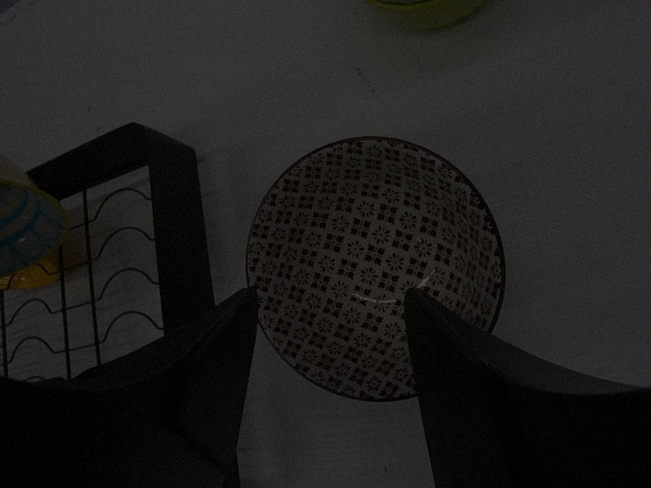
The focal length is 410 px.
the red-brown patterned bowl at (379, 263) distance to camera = 0.21 m.
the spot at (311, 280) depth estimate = 0.22 m.
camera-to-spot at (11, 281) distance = 0.39 m.
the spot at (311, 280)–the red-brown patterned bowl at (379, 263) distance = 0.04 m.
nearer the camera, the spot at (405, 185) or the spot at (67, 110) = The spot at (405, 185).
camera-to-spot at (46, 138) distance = 0.43 m.
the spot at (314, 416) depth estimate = 0.28 m.
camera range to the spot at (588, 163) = 0.23 m.
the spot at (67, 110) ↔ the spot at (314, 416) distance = 0.39 m.
